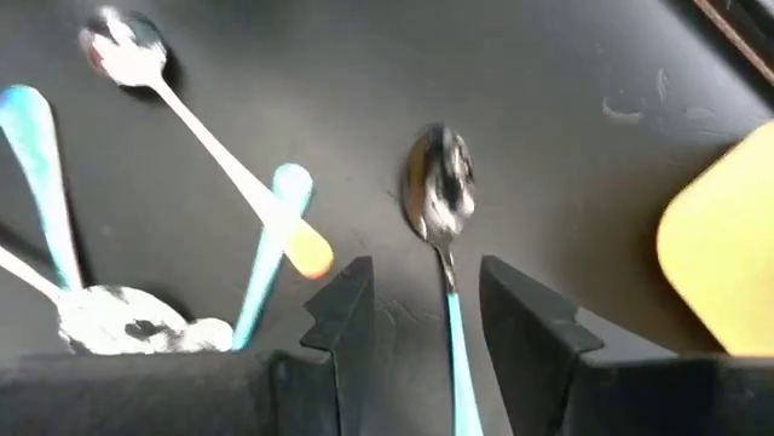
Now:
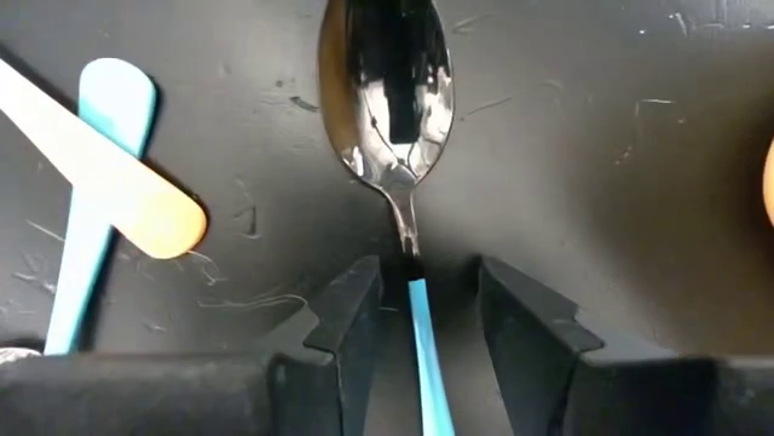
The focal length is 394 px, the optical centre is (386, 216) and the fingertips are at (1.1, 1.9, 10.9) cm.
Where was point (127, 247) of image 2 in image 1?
[289, 268]
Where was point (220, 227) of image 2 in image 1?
[340, 260]
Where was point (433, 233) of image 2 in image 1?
[463, 273]
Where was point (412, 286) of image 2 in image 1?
[450, 301]
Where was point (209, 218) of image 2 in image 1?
[334, 254]
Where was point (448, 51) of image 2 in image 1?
[472, 172]
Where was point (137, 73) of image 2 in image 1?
[305, 172]
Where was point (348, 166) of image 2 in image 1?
[417, 230]
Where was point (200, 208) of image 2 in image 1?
[329, 247]
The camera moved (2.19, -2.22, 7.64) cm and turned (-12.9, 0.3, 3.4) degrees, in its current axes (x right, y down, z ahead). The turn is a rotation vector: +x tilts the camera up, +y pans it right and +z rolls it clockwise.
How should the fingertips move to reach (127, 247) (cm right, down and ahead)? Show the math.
In image 1: (289, 268)
Lens distortion: small
With the camera's turn undone = (289, 268) rotated by (12.9, -0.3, -3.4) degrees = (288, 185)
Parallax in x = 288 - 127 = 161 px
Pixels from centre = 288 - 386 = -98 px
Depth = (focal length * move right - pixels from centre * move ahead) / parallax = (394 * 2.19 - (-98) * 7.64) / 161 = (862.86 - (-748.72)) / 161 = 1611.58 / 161 = 10.0 cm
Right of the camera = (x - centre x) * depth / focal length = (127 - 386) * 10.0 / 394 = -6.6 cm
Down from the camera = (y - centre y) * depth / focal length = (247 - 216) * 10.0 / 394 = 0.8 cm
From the fingertips = (right, down, depth) - fingertips = (-6.6, 0.8, 10.0) - (1.1, 1.9, 10.9) = (-7.7, -1.1, -0.9) cm
Between the fingers? no
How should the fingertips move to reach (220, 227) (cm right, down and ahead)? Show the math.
In image 1: (340, 260)
Lens distortion: small
With the camera's turn undone = (340, 260) rotated by (12.9, -0.3, -3.4) degrees = (338, 174)
Parallax in x = 338 - 220 = 118 px
Pixels from centre = 338 - 386 = -48 px
Depth = (focal length * move right - pixels from centre * move ahead) / parallax = (394 * 2.19 - (-48) * 7.64) / 118 = (862.86 - (-366.72)) / 118 = 1229.58 / 118 = 10.4 cm
Right of the camera = (x - centre x) * depth / focal length = (220 - 386) * 10.4 / 394 = -4.4 cm
Down from the camera = (y - centre y) * depth / focal length = (227 - 216) * 10.4 / 394 = 0.3 cm
From the fingertips = (right, down, depth) - fingertips = (-4.4, 0.3, 10.4) - (1.1, 1.9, 10.9) = (-5.5, -1.6, -0.5) cm
Between the fingers? no
